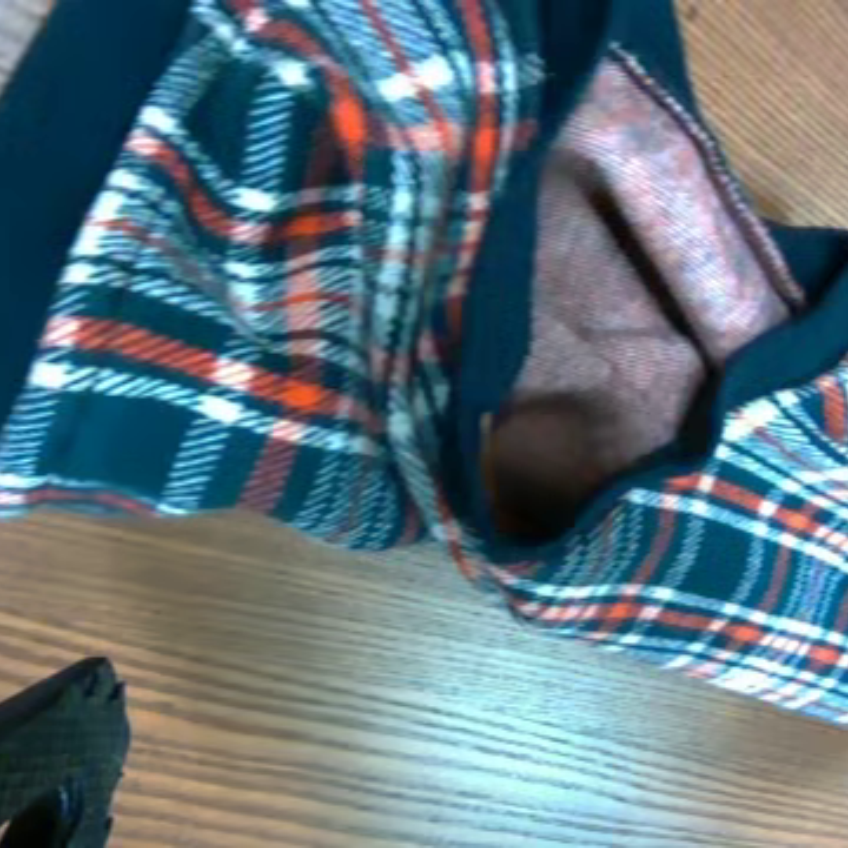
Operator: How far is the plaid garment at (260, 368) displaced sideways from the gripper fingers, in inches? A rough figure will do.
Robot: 2 in left
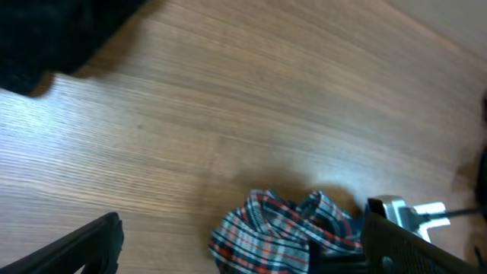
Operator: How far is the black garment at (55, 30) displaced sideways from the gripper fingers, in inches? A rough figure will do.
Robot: 5 in left
